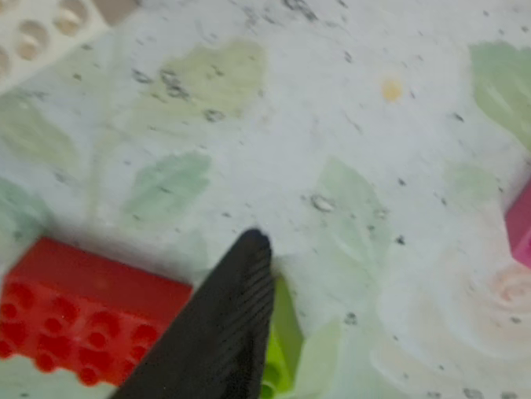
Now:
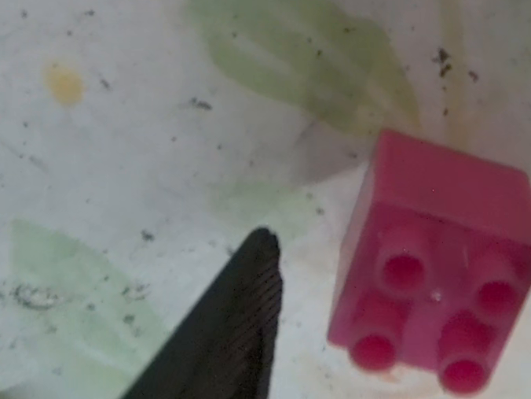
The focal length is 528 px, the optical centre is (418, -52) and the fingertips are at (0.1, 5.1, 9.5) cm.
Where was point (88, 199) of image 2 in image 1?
[376, 154]
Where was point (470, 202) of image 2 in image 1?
out of view
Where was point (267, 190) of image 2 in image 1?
[476, 171]
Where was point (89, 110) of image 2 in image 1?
[398, 106]
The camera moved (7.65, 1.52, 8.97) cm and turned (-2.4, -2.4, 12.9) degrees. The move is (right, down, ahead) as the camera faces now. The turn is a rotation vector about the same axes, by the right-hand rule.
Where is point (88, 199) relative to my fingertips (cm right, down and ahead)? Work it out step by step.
Match in image 1: (376, 154)
Lens distortion: small
Without the rotation = (376, 154) rotated by (2.4, 2.4, -12.9) degrees = (442, 131)
Shift in x = 442 − 88 = 354 px
Pixels from centre = 442 − 418 = 24 px
Depth = (focal length × move right − pixels from centre × move ahead) ÷ shift = (528 × 7.65 − 24 × 8.97) ÷ 354 = (4039.2 − 215.28) ÷ 354 = 3823.92 ÷ 354 = 10.8 cm
Right of the camera ≈ -6.8 cm
Down from the camera ≈ 4.8 cm
From the fingertips = (right, down, depth) − fingertips = (-6.8, 4.8, 10.8) − (0.1, 5.1, 9.5) = (-6.9, -0.3, 1.3) cm
Would the fingertips close on that exact spot? no
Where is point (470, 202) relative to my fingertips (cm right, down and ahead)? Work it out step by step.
Match in image 1: out of view, so can't triangulate
Depth ≈ 9.3 cm
Right of the camera ≈ 0.9 cm
Down from the camera ≈ 4.1 cm
From the fingertips = (right, down, depth) − fingertips = (0.9, 4.1, 9.3) − (0.1, 5.1, 9.5) = (0.8, -1.0, -0.2) cm
Would the fingertips close on that exact spot? yes
